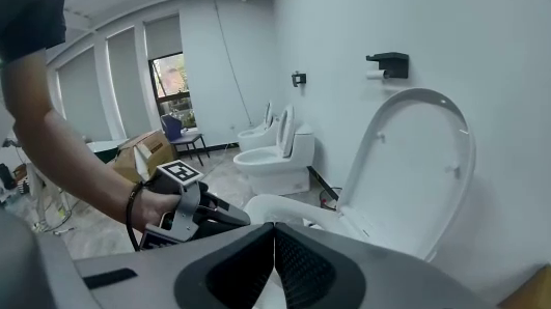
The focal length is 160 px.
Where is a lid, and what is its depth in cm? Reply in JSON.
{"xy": [285, 133], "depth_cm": 136.0}
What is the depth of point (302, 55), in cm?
152.3
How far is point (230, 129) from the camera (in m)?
2.783
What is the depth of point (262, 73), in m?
2.523
